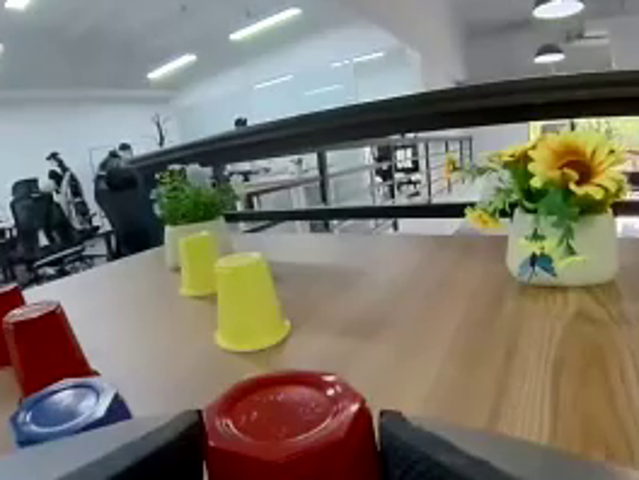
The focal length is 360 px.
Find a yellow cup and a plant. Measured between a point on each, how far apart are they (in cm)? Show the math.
Yellow cup: at (250, 311), depth ≈ 32.2 cm
Plant: at (180, 200), depth ≈ 62.9 cm
Gap across the image ≈ 20.8 cm
Depth gap = 62.9 - 32.2 = 30.7 cm
Straight-line distance = sqrt(gap across the image^2 + depth gap^2) = sqrt(20.8^2 + 30.7^2) = 37.1 cm
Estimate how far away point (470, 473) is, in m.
0.061
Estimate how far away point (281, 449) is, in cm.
8.6
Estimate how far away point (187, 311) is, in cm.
43.5
